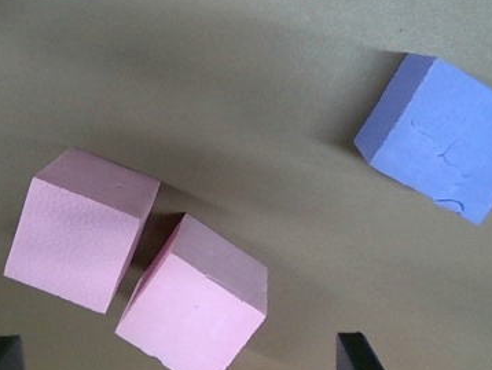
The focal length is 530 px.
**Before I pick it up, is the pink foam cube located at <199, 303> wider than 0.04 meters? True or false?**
true

